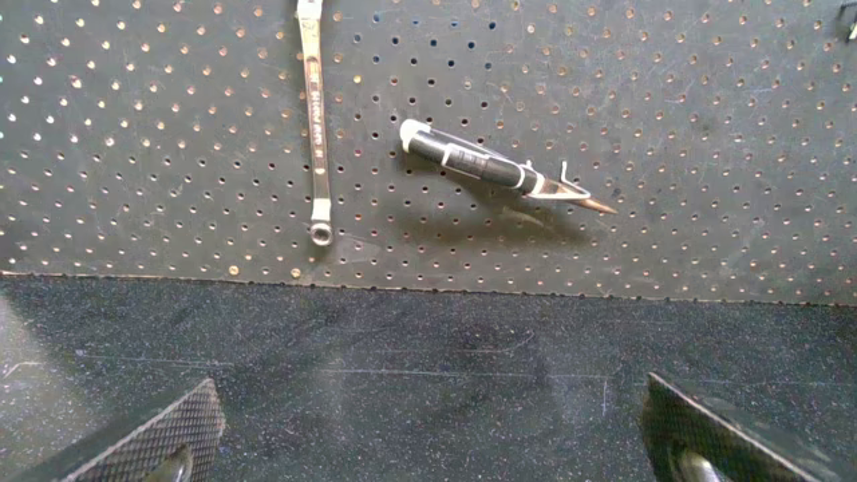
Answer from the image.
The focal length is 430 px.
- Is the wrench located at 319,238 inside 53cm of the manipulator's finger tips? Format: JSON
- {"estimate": true}
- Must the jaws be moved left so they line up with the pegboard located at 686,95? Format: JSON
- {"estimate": false}
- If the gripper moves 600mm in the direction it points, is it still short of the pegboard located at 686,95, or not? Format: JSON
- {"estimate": false}
